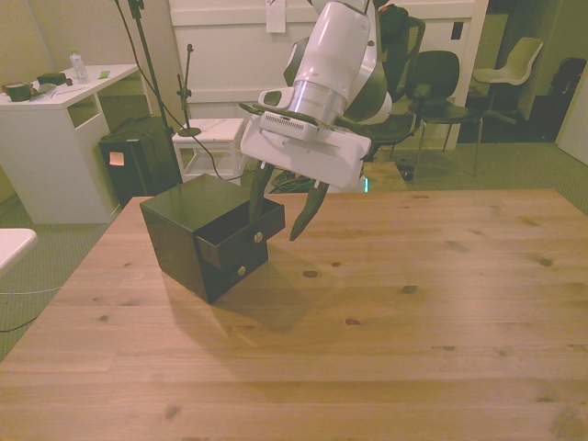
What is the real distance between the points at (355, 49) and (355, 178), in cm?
18.1
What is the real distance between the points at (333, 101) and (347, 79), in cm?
4.2
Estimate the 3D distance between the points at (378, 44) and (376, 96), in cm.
12.9
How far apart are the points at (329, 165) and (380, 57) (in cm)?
28.0
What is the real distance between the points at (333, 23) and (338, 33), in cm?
1.6
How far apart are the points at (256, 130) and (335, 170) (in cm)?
15.2
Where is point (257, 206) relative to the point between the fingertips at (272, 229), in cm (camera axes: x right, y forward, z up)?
-2.5, 1.6, 3.7
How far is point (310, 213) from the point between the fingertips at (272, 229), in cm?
7.2
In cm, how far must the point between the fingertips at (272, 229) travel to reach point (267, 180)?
8.0
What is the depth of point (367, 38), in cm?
51.5
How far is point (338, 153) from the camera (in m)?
0.51
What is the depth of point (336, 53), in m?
0.50
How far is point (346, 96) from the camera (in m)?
0.52
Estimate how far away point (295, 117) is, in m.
0.53
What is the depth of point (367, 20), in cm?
51.2
